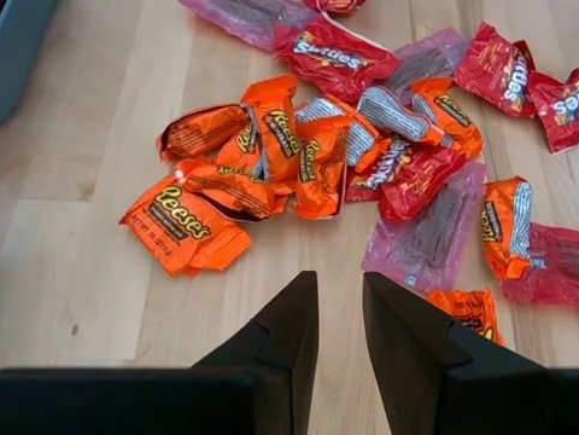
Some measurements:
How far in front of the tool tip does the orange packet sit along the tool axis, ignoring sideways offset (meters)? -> 0.132 metres
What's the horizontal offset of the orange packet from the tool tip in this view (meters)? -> 0.091 metres to the left
